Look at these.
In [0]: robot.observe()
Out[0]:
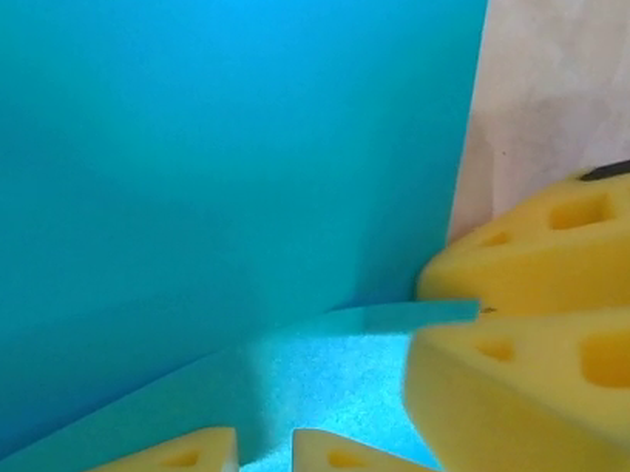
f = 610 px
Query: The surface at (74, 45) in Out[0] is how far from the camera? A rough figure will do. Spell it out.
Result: Six centimetres.
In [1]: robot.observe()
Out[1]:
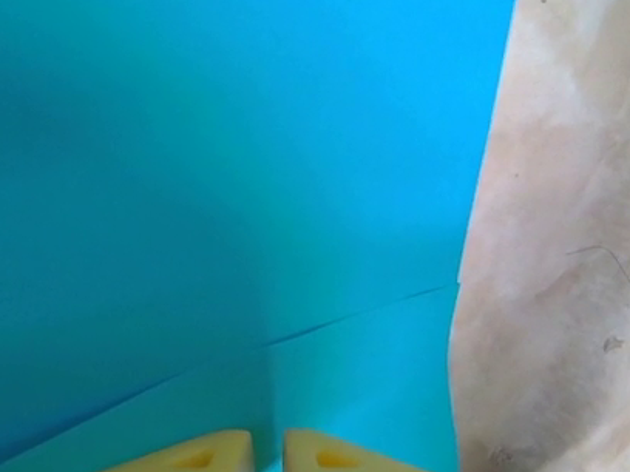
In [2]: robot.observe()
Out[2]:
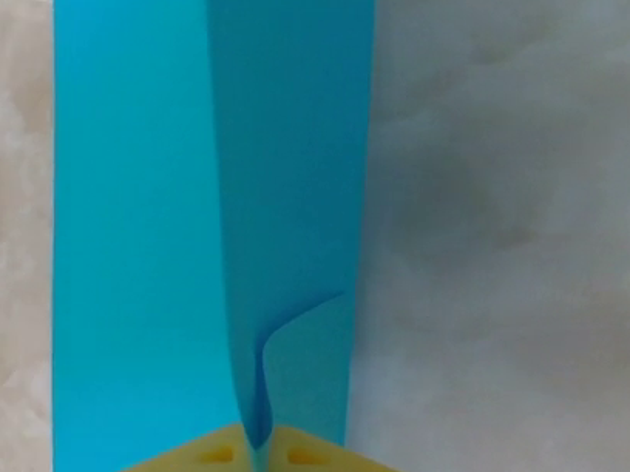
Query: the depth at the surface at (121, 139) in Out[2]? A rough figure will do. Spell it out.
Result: Twenty-two centimetres.
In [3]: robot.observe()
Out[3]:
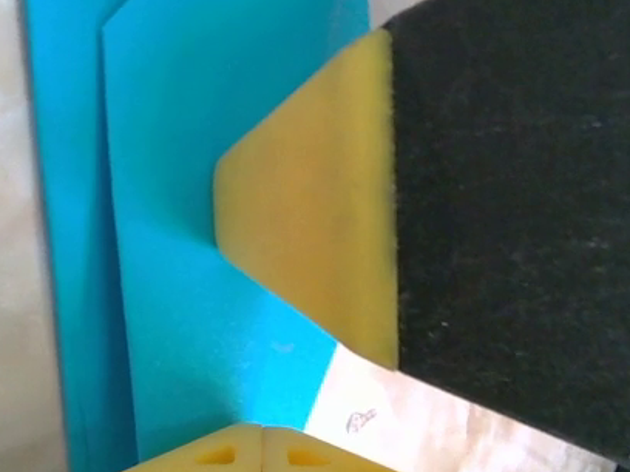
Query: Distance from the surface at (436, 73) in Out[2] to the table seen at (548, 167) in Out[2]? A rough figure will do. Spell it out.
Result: Four centimetres.
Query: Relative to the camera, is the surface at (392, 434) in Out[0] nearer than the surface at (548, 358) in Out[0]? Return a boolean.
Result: False
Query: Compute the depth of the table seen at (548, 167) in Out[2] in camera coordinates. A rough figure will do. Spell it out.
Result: Fourteen centimetres.
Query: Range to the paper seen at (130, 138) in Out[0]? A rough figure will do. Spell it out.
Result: Seven centimetres.
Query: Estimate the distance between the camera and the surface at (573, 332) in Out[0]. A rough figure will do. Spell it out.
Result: Seven centimetres.
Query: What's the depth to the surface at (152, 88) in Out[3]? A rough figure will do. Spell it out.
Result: Ten centimetres.
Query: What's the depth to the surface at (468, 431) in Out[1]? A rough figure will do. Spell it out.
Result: Fourteen centimetres.
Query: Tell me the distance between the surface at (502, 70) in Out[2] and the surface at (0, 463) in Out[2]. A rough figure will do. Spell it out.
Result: Thirty-one centimetres.
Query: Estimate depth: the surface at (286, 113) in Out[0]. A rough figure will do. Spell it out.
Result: Eight centimetres.
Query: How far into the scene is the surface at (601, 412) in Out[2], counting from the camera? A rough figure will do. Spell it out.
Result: Fourteen centimetres.
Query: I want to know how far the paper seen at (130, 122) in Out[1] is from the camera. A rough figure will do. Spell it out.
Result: Six centimetres.
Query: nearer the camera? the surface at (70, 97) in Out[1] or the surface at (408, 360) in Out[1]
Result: The surface at (70, 97) in Out[1].
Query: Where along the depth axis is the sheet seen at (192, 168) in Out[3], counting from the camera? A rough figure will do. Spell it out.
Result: Ten centimetres.
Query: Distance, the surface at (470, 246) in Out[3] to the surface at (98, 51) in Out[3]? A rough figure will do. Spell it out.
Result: Seven centimetres.
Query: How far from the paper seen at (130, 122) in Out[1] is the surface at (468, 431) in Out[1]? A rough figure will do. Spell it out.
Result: Eleven centimetres.
